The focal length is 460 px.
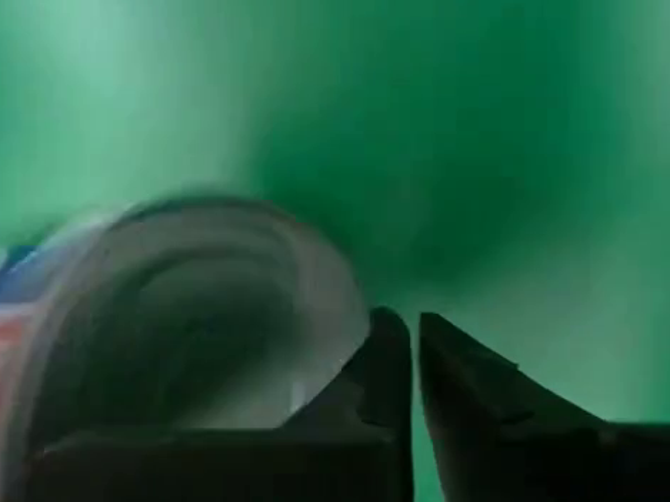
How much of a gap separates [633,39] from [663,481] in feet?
0.225

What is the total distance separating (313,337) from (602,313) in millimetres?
73

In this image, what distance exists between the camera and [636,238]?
0.279 ft

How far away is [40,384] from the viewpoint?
0.116 m

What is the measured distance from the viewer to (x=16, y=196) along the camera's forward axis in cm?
15.2

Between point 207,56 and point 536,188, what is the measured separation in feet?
0.246

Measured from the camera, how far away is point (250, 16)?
0.094 meters

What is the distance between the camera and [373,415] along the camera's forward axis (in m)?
0.060

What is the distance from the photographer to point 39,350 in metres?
0.117

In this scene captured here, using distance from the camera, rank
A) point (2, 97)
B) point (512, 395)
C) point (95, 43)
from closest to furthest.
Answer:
1. point (512, 395)
2. point (95, 43)
3. point (2, 97)

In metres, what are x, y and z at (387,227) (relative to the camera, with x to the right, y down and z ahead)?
(0.013, -0.005, 0.106)

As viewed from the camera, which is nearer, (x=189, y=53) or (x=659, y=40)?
(x=659, y=40)

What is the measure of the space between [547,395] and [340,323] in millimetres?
68

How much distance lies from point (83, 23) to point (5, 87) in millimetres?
37

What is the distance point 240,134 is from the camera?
10.9 centimetres

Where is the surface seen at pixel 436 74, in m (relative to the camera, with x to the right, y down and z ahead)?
(0.019, -0.033, 0.086)

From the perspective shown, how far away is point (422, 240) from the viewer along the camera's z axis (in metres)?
0.104

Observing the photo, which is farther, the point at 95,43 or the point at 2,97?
the point at 2,97

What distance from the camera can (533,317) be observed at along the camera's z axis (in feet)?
0.334

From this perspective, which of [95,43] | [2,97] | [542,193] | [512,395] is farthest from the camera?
[2,97]

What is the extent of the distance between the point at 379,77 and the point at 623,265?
6.2 centimetres

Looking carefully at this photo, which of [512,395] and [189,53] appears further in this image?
[189,53]

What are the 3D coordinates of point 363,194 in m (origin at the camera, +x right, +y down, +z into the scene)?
(0.007, -0.013, 0.105)
